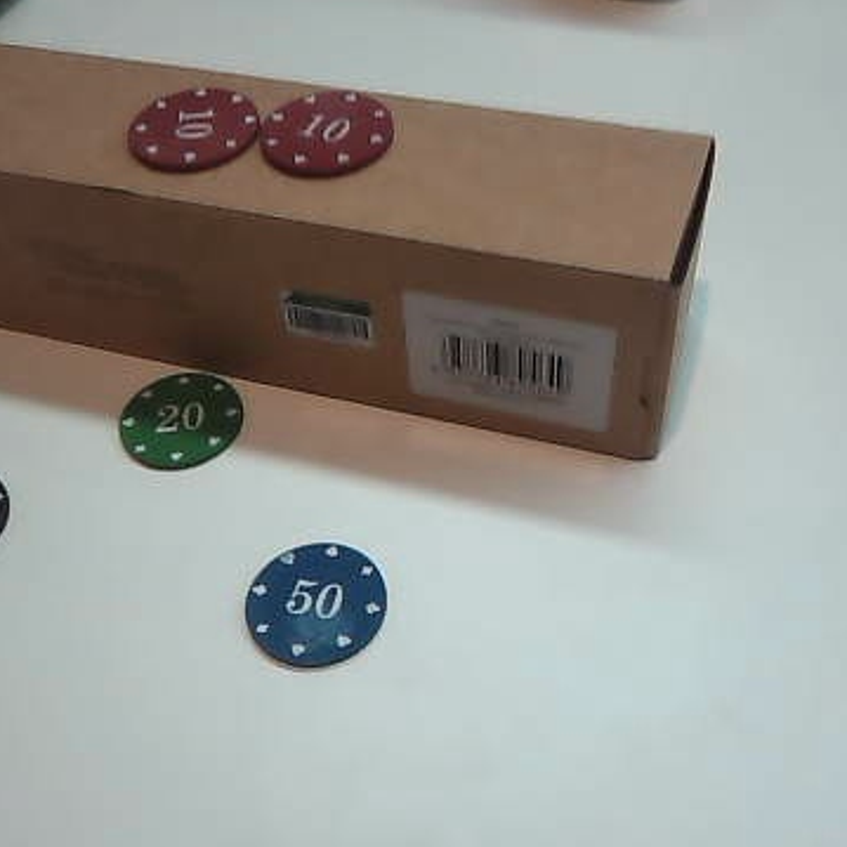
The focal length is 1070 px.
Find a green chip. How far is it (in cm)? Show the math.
Location: (182, 418)
Edges: (121, 421), (241, 421)
Size in the image = 241 - 121 = 120 px
Physical size ≈ 3.8 cm
Distance = focal length × physical size / size in the image = 1070 × 3.8 / 120 = 33.9 cm
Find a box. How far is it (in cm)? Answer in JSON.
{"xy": [491, 277], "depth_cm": 28.0}
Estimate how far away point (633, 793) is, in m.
0.25
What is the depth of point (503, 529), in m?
0.30
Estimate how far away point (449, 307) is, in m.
0.29
